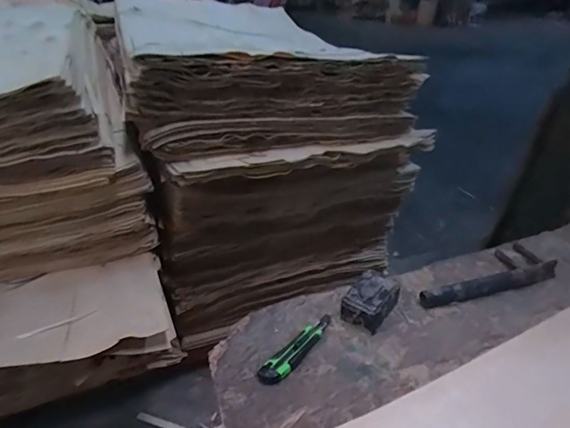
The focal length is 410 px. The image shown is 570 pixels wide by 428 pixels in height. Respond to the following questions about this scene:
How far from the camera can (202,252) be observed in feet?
4.118

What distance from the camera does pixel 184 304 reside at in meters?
1.348

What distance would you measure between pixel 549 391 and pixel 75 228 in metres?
1.065

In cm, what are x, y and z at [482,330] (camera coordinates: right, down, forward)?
(37.0, 21.7, 77.4)

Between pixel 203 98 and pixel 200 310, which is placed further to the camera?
pixel 200 310

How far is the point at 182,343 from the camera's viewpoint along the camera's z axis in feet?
4.713

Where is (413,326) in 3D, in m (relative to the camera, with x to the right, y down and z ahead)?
(0.246, 0.216, 0.790)

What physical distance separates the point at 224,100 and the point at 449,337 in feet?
2.524

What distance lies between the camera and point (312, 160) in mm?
1138

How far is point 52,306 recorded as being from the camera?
95.6 centimetres

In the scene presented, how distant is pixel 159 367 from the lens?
141.5cm

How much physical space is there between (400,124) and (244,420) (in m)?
0.979

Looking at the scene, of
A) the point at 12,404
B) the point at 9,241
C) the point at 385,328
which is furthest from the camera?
the point at 12,404

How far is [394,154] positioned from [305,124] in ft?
1.067

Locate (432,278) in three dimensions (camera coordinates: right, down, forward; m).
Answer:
(0.328, 0.143, 0.915)

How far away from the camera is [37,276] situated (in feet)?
3.522

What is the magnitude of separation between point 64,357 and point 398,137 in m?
1.060

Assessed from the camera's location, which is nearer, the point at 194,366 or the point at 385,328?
the point at 385,328

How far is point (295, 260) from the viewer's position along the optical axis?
1.460 m

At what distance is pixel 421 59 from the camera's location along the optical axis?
1.222m

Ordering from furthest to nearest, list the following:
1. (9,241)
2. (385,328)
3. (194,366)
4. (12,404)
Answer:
(194,366)
(12,404)
(9,241)
(385,328)

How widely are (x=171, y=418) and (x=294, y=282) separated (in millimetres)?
632

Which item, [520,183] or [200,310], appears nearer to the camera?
[520,183]
